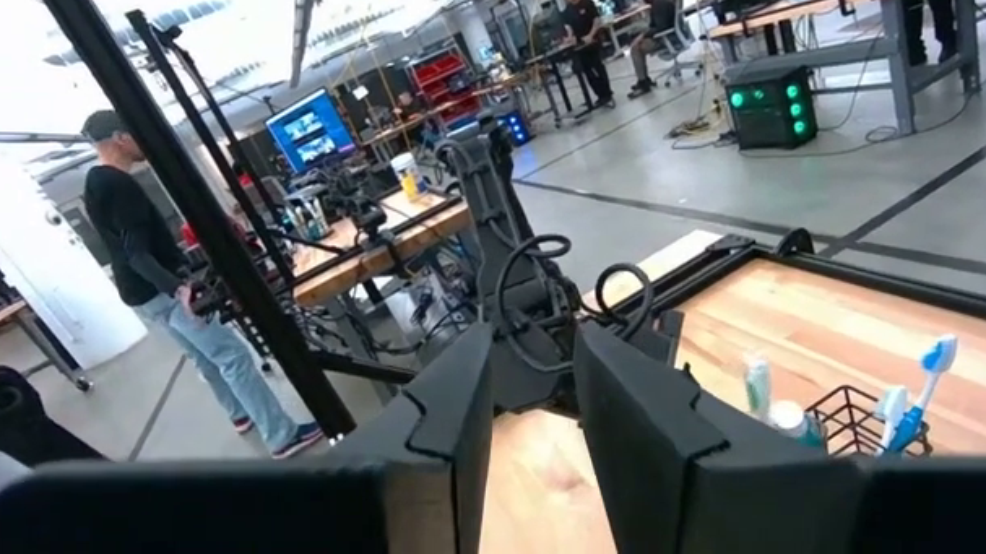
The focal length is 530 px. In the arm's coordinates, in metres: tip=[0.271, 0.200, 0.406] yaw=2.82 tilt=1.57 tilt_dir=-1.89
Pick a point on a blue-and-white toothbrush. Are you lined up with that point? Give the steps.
Blue-and-white toothbrush: at (938, 359)
Going straight down, the gripper lands: below the image
Error right in the image ≈ 0.233 m
Error up in the image ≈ 0.245 m
Image right, in the arm's axes = (cos(yaw), sin(yaw)) = (cos(2.82), sin(2.82)) = (-0.949, 0.316)
Image up, in the arm's axes = (-sin(yaw), cos(yaw)) = (-0.316, -0.949)
Move = error right × image right + error up × image up = 0.233 × (-0.949, 0.316) + 0.245 × (-0.316, -0.949) = (-0.299, -0.159) m
Goal = tip + move = (0.271, 0.200) + (-0.299, -0.159) = (-0.028, 0.041) m
Distance to move = √((-0.299)² + (-0.159)²) = 0.339 m
Lined up (within 0.02 m)? 0.339 ≥ 0.02, so no
